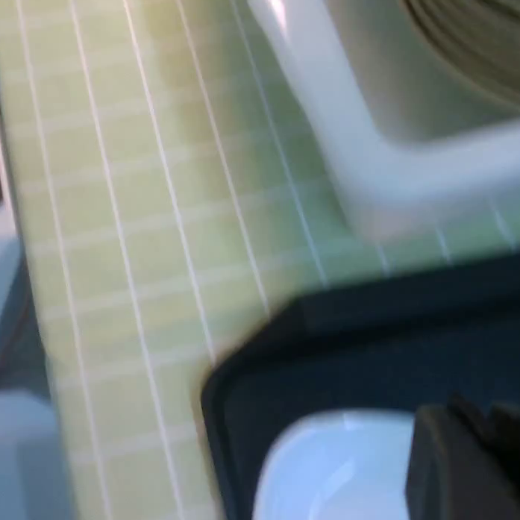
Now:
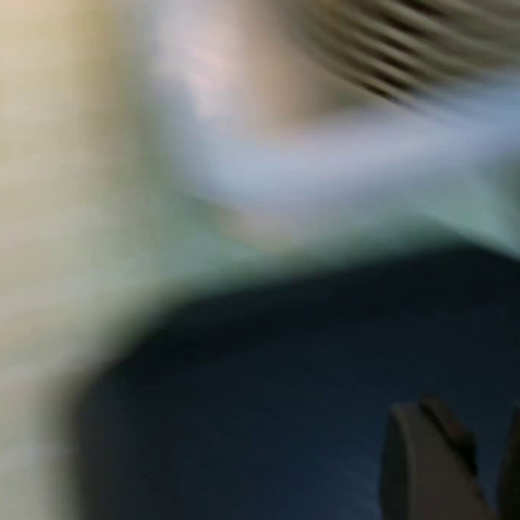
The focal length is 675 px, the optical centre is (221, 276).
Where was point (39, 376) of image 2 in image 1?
[172, 362]
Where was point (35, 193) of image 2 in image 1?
[167, 184]
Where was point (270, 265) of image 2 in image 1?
[400, 263]
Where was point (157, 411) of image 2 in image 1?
[286, 403]
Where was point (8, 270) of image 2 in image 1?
[141, 258]
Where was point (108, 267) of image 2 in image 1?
[237, 259]
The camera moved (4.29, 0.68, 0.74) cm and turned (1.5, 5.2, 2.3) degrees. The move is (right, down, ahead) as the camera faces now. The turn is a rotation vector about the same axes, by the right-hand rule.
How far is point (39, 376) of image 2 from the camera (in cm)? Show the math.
In image 1: (172, 362)
Lens distortion: small
With the camera's turn undone = (172, 362) rotated by (-1.5, -5.2, -2.3) degrees = (113, 384)
Shift in x = 113 - 39 = 74 px
Pixels from centre = 113 - 221 = -108 px
Depth = (focal length * move right - pixels from centre * move ahead) / shift = (675 * 4.29 - (-108) * 0.74) / 74 = (2895.75 - (-79.92)) / 74 = 2975.67 / 74 = 40.2 cm
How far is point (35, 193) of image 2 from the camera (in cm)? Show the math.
In image 1: (167, 184)
Lens distortion: small
With the camera's turn undone = (167, 184) rotated by (-1.5, -5.2, -2.3) degrees = (102, 204)
Shift in x = 102 - 35 = 67 px
Pixels from centre = 102 - 221 = -119 px
Depth = (focal length * move right - pixels from centre * move ahead) / shift = (675 * 4.29 - (-119) * 0.74) / 67 = (2895.75 - (-88.06)) / 67 = 2983.81 / 67 = 44.5 cm
